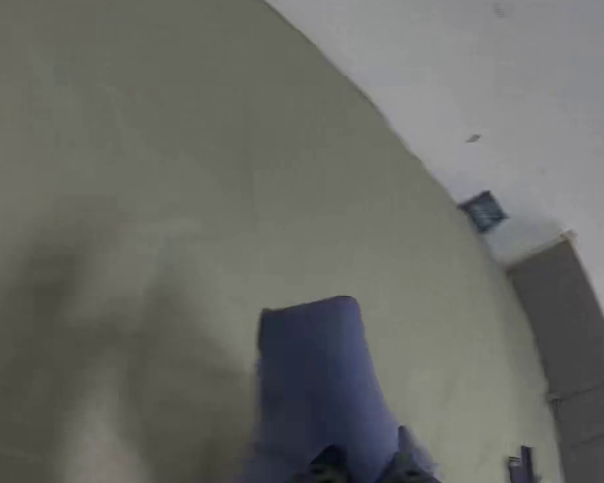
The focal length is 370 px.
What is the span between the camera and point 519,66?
93.2 cm

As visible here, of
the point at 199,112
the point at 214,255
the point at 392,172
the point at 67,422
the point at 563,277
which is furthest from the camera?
the point at 563,277

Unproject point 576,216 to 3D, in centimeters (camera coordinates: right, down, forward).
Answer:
(111.6, -14.1, 125.6)

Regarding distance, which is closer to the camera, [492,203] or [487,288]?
[487,288]

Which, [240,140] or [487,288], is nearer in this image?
[240,140]

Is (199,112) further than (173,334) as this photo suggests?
Yes

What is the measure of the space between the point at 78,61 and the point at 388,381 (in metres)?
0.538

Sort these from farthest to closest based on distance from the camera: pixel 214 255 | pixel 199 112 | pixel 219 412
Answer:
pixel 199 112, pixel 214 255, pixel 219 412

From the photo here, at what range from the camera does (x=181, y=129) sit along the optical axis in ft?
1.349

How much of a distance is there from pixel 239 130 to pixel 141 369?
345 millimetres

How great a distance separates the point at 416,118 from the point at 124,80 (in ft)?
3.103

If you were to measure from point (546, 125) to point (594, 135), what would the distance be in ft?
0.683

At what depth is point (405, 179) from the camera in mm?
954

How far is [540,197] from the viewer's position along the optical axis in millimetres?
1232

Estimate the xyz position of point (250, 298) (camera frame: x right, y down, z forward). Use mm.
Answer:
(-51, 55, 361)

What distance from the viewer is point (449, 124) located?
1110mm

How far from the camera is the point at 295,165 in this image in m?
0.556

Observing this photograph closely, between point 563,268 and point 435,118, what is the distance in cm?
74.8

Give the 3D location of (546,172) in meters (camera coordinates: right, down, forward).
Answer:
(0.878, -0.286, 1.157)

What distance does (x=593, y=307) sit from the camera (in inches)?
38.76

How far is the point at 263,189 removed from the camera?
464 mm

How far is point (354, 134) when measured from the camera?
83.6 cm

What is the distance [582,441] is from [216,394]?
107.6cm
